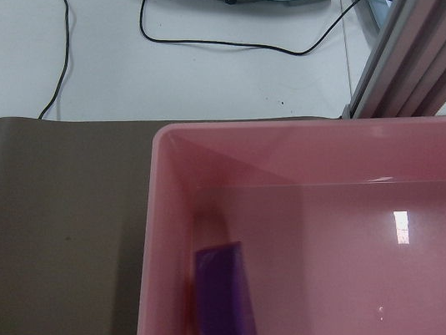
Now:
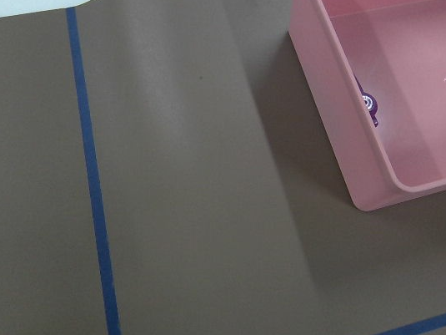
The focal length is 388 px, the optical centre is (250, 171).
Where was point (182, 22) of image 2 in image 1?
[75, 161]
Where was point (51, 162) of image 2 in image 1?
out of view
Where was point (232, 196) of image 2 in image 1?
out of view
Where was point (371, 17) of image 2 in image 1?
[306, 193]
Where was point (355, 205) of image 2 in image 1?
out of view
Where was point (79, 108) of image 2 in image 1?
out of view
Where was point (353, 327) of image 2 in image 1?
out of view
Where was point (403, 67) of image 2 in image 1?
[325, 277]
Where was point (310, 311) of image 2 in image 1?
out of view
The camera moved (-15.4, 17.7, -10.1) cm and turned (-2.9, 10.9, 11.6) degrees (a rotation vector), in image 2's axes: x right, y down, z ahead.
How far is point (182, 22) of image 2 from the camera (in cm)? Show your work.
Match in image 1: (75, 161)
Lens distortion: small
With the camera's turn undone = (75, 161) rotated by (2.9, -10.9, -11.6) degrees = (-23, 187)
Disparity in x = -23 - 182 = -205 px
Pixels from centre = -23 - 250 = -273 px
Depth = (focal length * move right - pixels from centre * move ahead) / disparity = (388 * (-15.4) - (-273) * (-10.1)) / (-205) = (-5975.2 - 2757.3) / (-205) = -8732.5 / (-205) = 42.6 cm
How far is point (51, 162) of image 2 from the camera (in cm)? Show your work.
Match in image 1: out of view, so can't triangulate
Depth ≈ 36.4 cm
